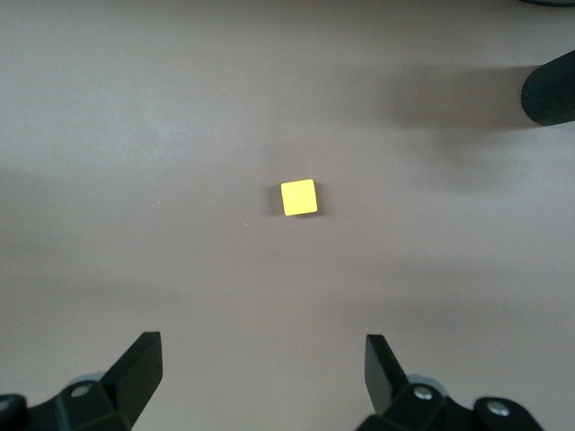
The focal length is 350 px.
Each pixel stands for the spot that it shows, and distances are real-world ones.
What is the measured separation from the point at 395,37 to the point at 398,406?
0.578m

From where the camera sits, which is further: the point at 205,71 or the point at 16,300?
the point at 16,300

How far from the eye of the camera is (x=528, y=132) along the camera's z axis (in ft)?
1.828

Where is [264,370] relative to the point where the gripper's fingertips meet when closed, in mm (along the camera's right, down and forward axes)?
(-34, 211, 448)

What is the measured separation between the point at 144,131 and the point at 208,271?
25.7 cm

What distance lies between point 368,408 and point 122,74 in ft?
2.324

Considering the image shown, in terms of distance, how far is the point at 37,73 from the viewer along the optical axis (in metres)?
0.567

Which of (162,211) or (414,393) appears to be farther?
(162,211)

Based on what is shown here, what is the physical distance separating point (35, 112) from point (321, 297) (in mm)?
571

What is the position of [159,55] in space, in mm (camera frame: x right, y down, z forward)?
(-211, -262, 559)

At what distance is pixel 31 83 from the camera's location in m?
0.569

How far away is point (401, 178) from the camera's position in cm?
57.0

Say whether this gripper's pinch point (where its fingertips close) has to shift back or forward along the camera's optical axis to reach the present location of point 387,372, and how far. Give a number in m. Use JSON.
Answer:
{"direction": "back", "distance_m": 0.047}

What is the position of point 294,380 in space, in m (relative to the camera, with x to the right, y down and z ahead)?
(0.008, 0.289, 0.612)

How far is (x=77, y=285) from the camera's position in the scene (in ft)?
1.980

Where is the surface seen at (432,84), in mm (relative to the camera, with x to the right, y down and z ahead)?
(229, -212, 553)

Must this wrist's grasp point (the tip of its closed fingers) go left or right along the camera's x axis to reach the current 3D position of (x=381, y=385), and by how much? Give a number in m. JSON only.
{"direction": "right", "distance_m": 0.043}

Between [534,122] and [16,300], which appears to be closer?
[534,122]

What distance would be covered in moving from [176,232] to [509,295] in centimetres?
57.7

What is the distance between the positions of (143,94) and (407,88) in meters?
0.429

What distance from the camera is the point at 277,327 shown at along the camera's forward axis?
0.602 m

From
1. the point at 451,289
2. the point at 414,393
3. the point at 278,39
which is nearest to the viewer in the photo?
the point at 414,393

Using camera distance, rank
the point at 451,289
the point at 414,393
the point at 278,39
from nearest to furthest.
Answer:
the point at 414,393, the point at 278,39, the point at 451,289

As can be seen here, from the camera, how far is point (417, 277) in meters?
0.587

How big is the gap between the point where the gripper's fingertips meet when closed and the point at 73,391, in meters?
0.080

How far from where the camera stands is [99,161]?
580 mm

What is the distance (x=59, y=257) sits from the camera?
59.9cm
